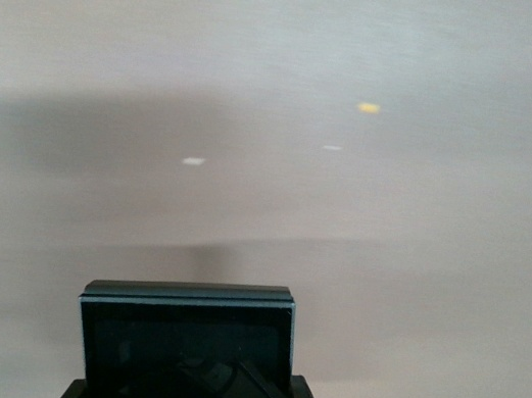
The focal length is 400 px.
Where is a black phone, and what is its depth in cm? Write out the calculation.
Location: (188, 361)
Edges: (88, 385), (288, 385)
Span in the image = 288 - 88 = 200 px
Actual span: about 6.9 cm
Distance = focal length * actual span / span in the image = 400 * 6.9 / 200 = 13.8 cm
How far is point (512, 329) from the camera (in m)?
0.21
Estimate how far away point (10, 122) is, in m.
0.17
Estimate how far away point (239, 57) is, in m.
0.16
